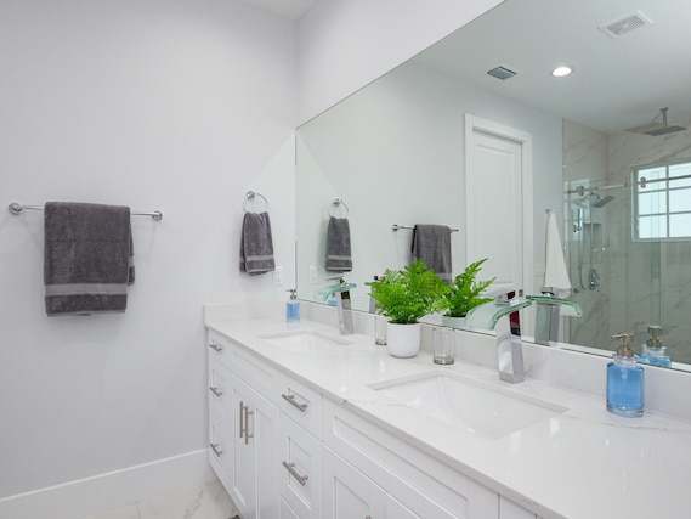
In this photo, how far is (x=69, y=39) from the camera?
192cm

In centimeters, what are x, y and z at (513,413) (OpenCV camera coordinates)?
(42, 39, 103)

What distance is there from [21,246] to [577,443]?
215 cm

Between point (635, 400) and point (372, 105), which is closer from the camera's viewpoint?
point (635, 400)

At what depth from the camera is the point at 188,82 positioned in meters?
2.19

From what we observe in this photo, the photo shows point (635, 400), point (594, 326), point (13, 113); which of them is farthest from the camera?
point (13, 113)

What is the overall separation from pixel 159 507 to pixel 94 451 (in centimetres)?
40

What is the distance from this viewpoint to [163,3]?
6.96ft

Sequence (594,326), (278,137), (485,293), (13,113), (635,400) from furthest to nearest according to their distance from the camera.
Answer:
(278,137) > (13,113) > (485,293) > (594,326) > (635,400)

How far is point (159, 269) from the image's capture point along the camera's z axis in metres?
2.11

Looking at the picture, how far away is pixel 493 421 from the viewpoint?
42.2 inches

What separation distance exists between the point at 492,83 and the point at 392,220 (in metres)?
0.71

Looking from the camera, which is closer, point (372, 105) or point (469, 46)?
point (469, 46)

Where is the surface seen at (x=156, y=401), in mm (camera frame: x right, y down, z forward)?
(-948, 712, 2107)

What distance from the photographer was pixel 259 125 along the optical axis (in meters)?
2.39

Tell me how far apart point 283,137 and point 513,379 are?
74.8 inches

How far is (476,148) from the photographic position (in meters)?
1.48

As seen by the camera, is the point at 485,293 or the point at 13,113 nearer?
the point at 485,293

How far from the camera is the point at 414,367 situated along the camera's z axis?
129 centimetres

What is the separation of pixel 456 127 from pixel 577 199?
1.94ft

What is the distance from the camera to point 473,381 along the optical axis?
1.15 meters

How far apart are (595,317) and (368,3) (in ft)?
5.46

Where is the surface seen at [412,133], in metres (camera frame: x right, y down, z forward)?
(0.29, -0.54, 1.77)
